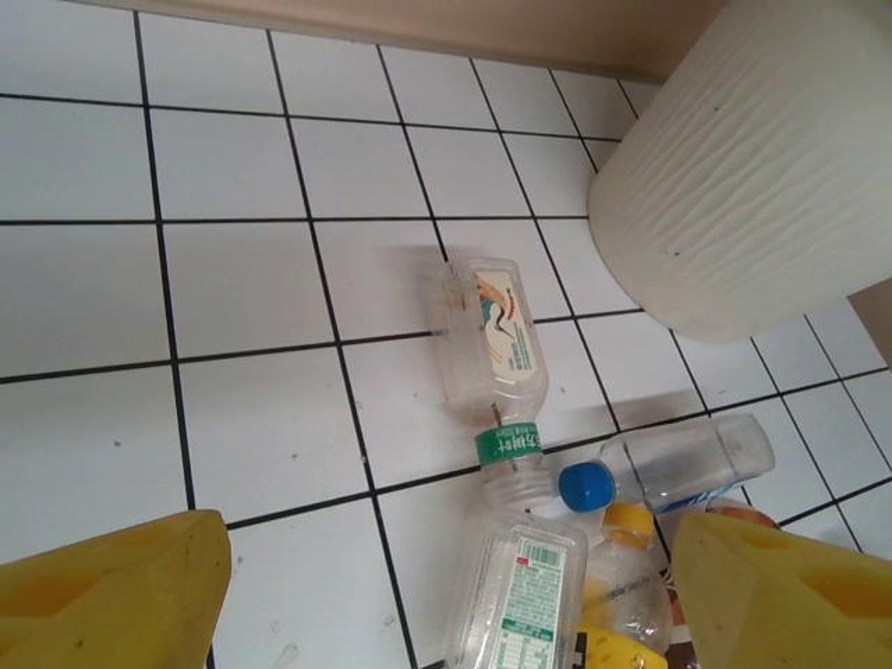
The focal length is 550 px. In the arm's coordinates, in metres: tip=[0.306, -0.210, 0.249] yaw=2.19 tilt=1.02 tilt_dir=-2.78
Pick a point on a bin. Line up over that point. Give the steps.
Bin: at (753, 167)
Where the gripper would land: (271, 608)
Gap right in the picture ≈ 0.254 m
Gap up in the picture ≈ 0.262 m
Picture right, in the arm's axes = (cos(yaw), sin(yaw)) = (cos(2.19), sin(2.19)) = (-0.580, 0.814)
Picture up, in the arm's axes = (-sin(yaw), cos(yaw)) = (-0.814, -0.580)
Move = gap right · picture right + gap up · picture up = 0.254 · (-0.580, 0.814) + 0.262 · (-0.814, -0.580) = (-0.361, 0.055) m
Target = tip + move = (0.306, -0.210) + (-0.361, 0.055) = (-0.055, -0.155) m
Length of the move = √((-0.361)² + 0.055²) = 0.365 m
Lined up before moving (within 0.02 m)? 0.365 ≥ 0.02, so no
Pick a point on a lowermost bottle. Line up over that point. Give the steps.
Lowermost bottle: at (530, 600)
Where the gripper would land: (271, 608)
Gap right in the picture ≈ 0.118 m
Gap up in the picture ≈ 0.003 m
Picture right, in the arm's axes = (cos(yaw), sin(yaw)) = (cos(2.19), sin(2.19)) = (-0.580, 0.814)
Picture up, in the arm's axes = (-sin(yaw), cos(yaw)) = (-0.814, -0.580)
Move = gap right · picture right + gap up · picture up = 0.118 · (-0.580, 0.814) + 0.003 · (-0.814, -0.580) = (-0.071, 0.094) m
Target = tip + move = (0.306, -0.210) + (-0.071, 0.094) = (0.235, -0.116) m
Length of the move = √((-0.071)² + 0.094²) = 0.118 m
Lined up before moving (within 0.02 m)? 0.118 ≥ 0.02, so no
